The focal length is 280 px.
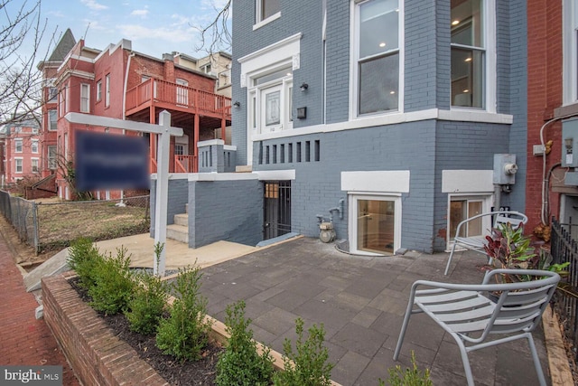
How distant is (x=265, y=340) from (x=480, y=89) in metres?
5.05

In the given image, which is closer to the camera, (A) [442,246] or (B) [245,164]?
(A) [442,246]

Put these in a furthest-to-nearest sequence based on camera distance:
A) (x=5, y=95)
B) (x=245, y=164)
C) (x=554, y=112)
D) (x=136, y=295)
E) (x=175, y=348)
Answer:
(x=245, y=164) → (x=554, y=112) → (x=5, y=95) → (x=136, y=295) → (x=175, y=348)

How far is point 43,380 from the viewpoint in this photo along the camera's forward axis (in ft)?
8.08

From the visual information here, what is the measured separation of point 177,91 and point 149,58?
3.71 meters

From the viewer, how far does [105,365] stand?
1.92 m

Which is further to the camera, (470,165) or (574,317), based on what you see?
(470,165)

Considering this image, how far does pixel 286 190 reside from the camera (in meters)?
6.36

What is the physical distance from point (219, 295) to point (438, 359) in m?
2.16

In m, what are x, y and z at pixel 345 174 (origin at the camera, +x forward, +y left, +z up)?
(5.17, -1.04, 0.33)

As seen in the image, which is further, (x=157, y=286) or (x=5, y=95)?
(x=5, y=95)

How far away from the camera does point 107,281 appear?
2689 mm

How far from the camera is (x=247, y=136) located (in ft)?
27.8

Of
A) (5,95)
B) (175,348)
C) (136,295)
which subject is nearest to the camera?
(175,348)

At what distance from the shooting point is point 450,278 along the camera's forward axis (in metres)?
3.36

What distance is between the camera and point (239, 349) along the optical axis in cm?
170

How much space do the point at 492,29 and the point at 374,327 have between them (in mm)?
5084

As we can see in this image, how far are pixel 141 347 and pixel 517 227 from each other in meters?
4.02

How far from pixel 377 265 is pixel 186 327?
2.76m

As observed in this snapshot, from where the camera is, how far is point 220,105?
1366 centimetres

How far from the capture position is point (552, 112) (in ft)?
13.7

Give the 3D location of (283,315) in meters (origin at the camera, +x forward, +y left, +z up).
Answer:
(2.61, 0.05, -1.14)

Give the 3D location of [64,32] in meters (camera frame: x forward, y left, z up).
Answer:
(3.55, 2.84, 2.03)
